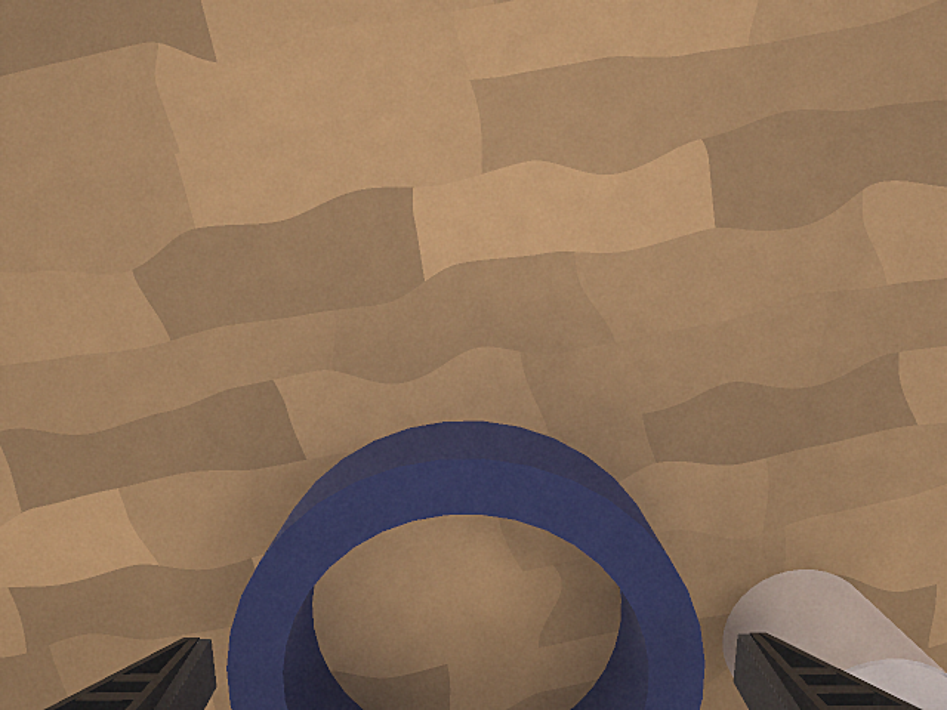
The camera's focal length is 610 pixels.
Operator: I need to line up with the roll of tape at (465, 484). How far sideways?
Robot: Left 0.2 centimeters.
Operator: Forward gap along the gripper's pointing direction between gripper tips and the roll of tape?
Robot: Roughly 1.2 centimeters.
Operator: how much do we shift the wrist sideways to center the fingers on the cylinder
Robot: Right 7.5 centimeters.
